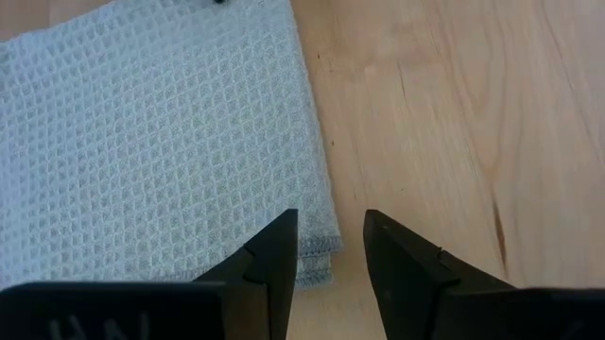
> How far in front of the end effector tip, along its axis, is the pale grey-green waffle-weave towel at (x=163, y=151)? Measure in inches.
2 in
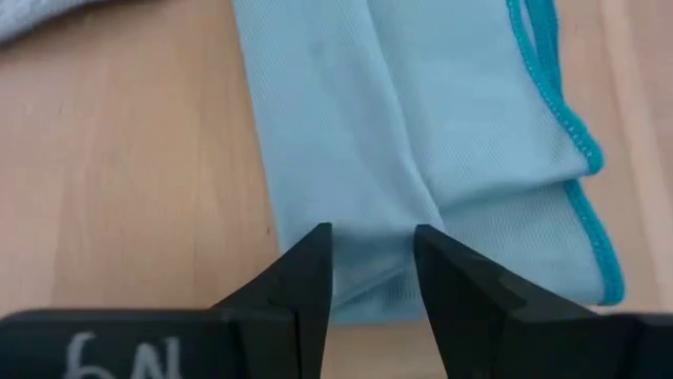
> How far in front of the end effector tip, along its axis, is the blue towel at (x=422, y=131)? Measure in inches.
1 in
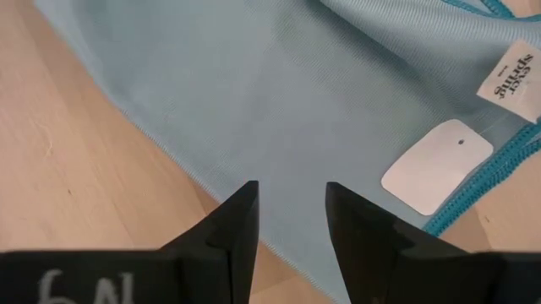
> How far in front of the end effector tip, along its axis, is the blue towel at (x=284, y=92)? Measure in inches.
2 in
